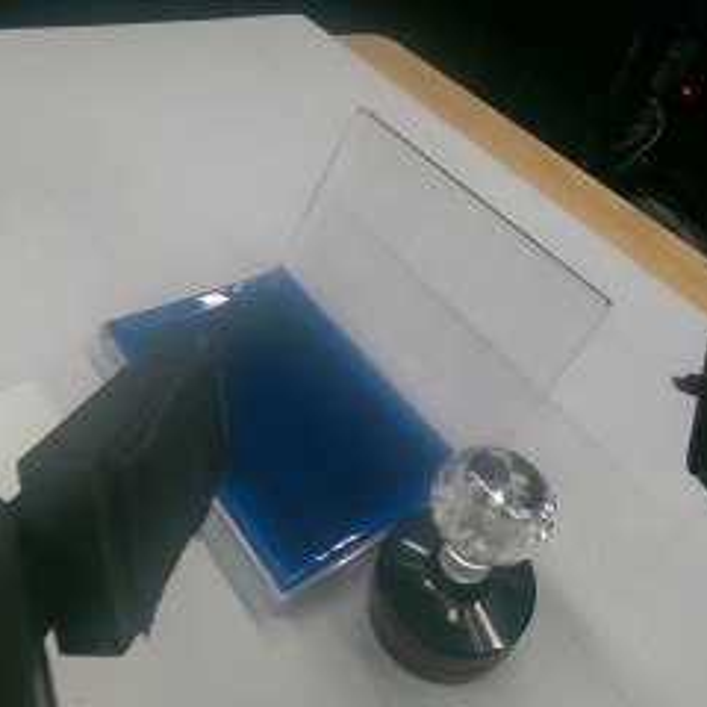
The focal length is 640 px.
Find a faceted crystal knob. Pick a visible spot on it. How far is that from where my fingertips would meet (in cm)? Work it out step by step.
Where the fingertips would meet: pixel (458, 390), depth ≈ 11.2 cm
Faceted crystal knob: pixel (493, 505), depth ≈ 16.7 cm
Forward = object depth - fingertip depth = 16.7 - 11.2 = 5.5 cm
Right of the fingertips ≈ 1.3 cm
Down from the fingertips ≈ 3.3 cm
Distance = √(forward² + right² + down²) = √(5.5² + 1.3² + 3.3²) = 6.5 cm
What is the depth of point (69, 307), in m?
0.278
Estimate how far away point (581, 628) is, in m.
0.227
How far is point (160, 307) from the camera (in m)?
0.268
